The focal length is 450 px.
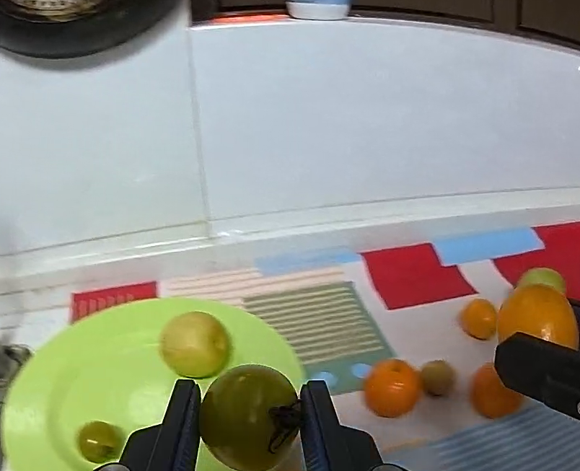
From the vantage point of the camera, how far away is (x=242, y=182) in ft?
1.382

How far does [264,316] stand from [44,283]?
22.4cm

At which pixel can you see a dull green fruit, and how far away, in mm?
[248, 425], 101 mm

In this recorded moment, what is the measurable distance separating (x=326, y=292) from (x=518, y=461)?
0.759ft

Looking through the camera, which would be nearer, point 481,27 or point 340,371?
point 340,371

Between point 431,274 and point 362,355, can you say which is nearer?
point 362,355

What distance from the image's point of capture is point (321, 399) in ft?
0.341

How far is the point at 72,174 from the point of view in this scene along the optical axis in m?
0.371

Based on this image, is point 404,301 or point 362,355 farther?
point 404,301

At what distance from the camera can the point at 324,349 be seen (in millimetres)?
349

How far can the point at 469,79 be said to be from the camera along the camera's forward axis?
1.411 feet

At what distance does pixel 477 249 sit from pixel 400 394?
0.863ft

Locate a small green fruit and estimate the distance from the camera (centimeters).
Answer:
(98, 438), 23.4 centimeters

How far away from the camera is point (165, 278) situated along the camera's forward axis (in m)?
0.421

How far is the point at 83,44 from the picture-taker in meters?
0.308

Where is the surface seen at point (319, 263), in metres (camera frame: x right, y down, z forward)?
(0.029, 0.028, 0.444)

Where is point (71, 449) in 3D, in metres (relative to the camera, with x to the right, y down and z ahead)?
(-0.144, 0.140, 0.242)

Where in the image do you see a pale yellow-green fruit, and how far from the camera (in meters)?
(195, 344), 0.297 meters

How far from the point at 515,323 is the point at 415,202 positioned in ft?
1.163

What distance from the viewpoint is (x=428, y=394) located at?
0.993ft
